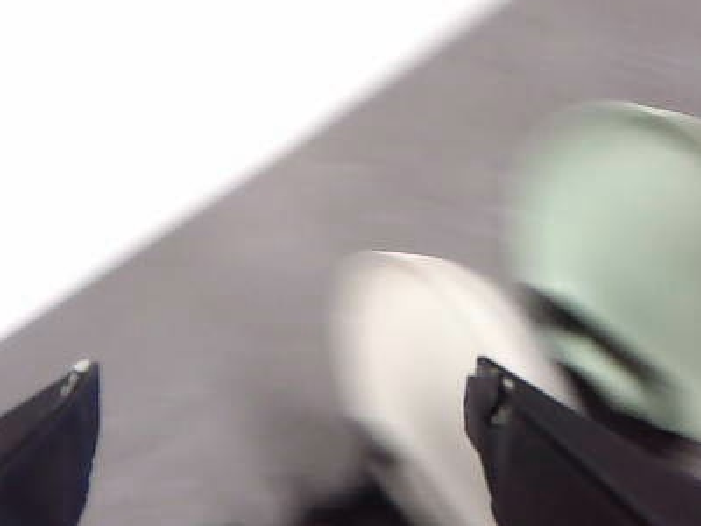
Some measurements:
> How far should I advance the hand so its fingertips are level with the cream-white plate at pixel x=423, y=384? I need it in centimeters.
33.7 cm
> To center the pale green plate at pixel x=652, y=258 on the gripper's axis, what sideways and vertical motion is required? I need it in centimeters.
right: 23.5 cm and down: 12.8 cm
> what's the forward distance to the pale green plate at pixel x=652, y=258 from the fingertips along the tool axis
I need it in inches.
14.1 in
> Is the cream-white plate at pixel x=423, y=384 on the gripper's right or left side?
right
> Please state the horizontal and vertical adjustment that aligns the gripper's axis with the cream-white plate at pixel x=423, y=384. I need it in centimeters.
right: 8.9 cm and down: 20.9 cm
